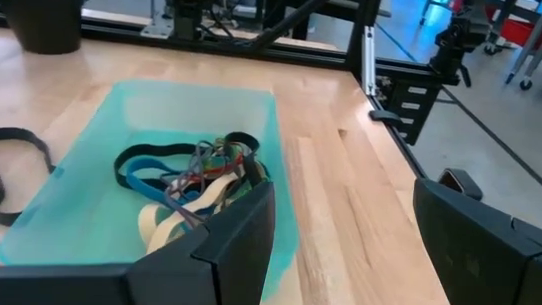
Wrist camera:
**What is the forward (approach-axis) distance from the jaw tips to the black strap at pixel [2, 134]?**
237 mm.

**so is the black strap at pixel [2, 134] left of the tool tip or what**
Yep.

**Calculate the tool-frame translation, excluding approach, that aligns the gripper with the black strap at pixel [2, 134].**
356 mm left and 67 mm down.

